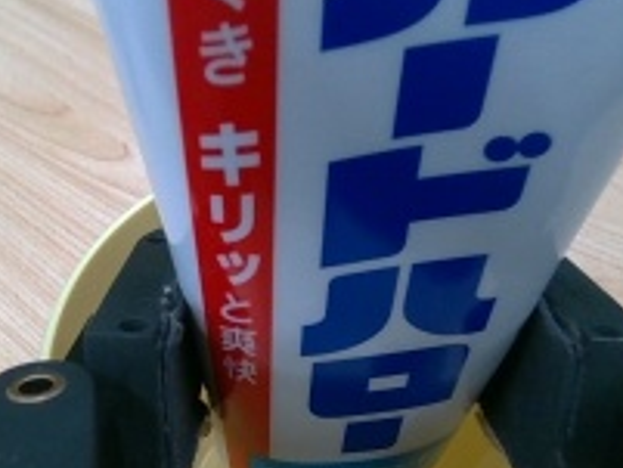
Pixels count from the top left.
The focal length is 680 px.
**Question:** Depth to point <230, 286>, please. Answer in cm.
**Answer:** The camera's distance to point <230, 286> comes out to 6.0 centimeters.

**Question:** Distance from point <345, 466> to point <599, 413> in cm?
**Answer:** Point <599, 413> and point <345, 466> are 3.0 centimeters apart.

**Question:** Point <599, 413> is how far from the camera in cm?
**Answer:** Judging by eye, point <599, 413> is 7.4 centimeters from the camera.

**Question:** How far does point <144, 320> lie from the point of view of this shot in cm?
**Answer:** The range from the camera to point <144, 320> is 7.4 centimeters.

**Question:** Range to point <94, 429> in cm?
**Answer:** Along the camera's viewing axis, point <94, 429> is 6.1 centimeters out.

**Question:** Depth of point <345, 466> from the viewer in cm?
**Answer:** Looking through the camera, point <345, 466> is about 8.2 centimeters away.

